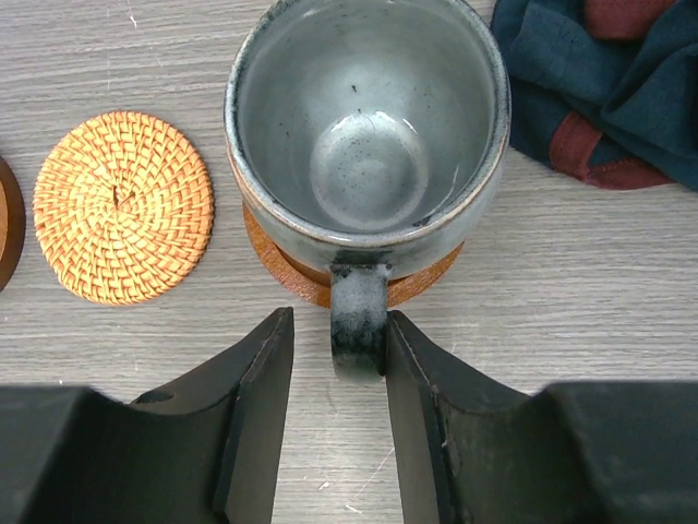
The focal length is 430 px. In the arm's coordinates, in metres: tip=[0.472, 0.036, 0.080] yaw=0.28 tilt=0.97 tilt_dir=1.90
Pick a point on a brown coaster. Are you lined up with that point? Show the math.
Brown coaster: pixel (297, 277)
Where the gripper would land if lowered straight down: (336, 318)
Error right in the image ≈ -0.023 m
Error up in the image ≈ 0.018 m
Image right, in the arm's axes = (cos(yaw), sin(yaw)) = (cos(0.28), sin(0.28)) = (0.961, 0.276)
Image up, in the arm's axes = (-sin(yaw), cos(yaw)) = (-0.276, 0.961)
Move = error right × image right + error up × image up = -0.023 × (0.961, 0.276) + 0.018 × (-0.276, 0.961) = (-0.027, 0.011) m
New position = tip + move = (0.472, 0.036) + (-0.027, 0.011) = (0.445, 0.047) m
Length of the move = √((-0.027)² + 0.011²) = 0.029 m
Lined up (within 0.02 m)? 0.029 ≥ 0.02, so no
